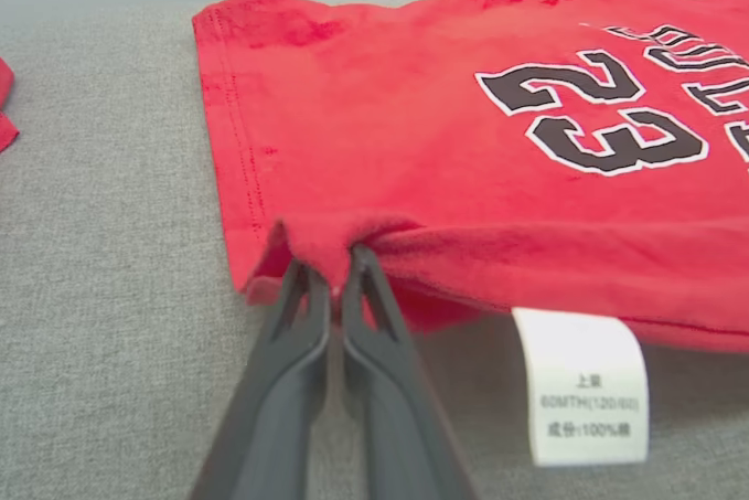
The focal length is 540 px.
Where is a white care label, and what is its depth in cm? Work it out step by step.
Position in the image: (581, 387)
Edge pixels: (576, 314), (595, 464)
Size in pixels = sqrt((595 - 576)**2 + (464 - 314)**2) = 151 px
Real size ~ 3.0 cm
Distance from the camera = focal length * real size / size in pixels = 540 * 3.0 / 151 = 10.7 cm
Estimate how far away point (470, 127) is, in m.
0.256
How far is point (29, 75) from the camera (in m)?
0.313
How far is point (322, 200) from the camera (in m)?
0.220
